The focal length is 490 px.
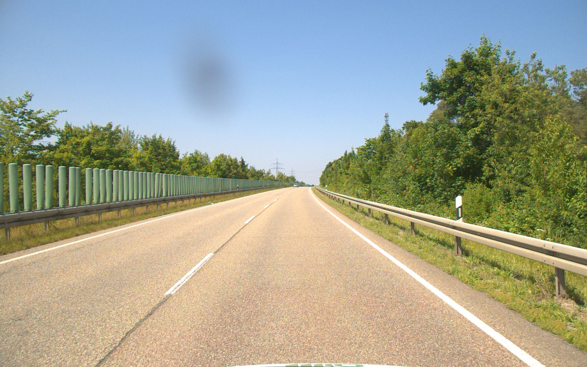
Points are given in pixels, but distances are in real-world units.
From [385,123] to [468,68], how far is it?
44.1 ft

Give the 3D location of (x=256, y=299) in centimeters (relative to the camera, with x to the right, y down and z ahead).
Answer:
(-55, 147, 641)

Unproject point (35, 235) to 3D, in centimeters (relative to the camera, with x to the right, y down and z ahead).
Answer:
(-703, 140, 1320)

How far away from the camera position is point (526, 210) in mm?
14459

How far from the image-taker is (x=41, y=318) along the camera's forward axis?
18.0 feet

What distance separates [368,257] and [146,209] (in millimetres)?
16358

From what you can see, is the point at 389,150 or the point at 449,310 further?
the point at 389,150

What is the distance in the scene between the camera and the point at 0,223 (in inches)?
452

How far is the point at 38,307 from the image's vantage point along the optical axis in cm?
597

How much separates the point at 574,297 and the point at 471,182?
17.7 m

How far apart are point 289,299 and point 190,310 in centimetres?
129

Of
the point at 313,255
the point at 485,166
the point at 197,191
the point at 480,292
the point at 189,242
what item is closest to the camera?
the point at 480,292

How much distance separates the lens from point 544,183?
1613cm

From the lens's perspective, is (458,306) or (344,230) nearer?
(458,306)

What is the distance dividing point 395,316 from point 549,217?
9669mm

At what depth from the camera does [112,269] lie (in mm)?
8547

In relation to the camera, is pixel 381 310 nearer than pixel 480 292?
Yes

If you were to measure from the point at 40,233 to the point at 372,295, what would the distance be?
10582 mm

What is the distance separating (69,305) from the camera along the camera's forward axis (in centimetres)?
608

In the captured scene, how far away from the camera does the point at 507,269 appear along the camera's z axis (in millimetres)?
8320

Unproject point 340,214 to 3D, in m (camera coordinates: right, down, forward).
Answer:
(2.05, 1.58, 23.83)

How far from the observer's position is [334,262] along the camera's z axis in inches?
371

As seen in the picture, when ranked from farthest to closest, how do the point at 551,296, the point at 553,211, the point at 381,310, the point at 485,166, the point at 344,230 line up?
the point at 485,166 → the point at 344,230 → the point at 553,211 → the point at 551,296 → the point at 381,310
